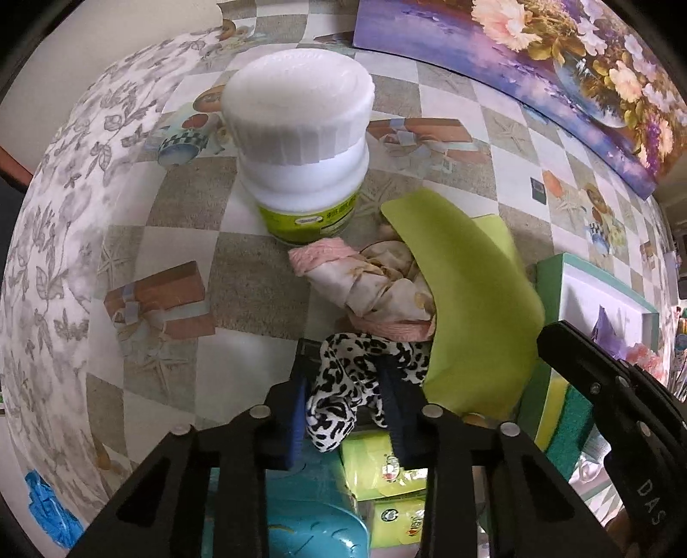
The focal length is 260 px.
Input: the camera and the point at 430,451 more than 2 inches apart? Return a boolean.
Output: true
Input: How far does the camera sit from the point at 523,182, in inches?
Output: about 7.1 inches
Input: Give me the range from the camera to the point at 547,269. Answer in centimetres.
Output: about 15.3 centimetres
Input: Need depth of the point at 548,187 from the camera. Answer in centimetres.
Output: about 18.2 centimetres
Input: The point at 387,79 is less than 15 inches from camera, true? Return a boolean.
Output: true
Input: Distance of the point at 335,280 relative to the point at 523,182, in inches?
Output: about 8.0 inches
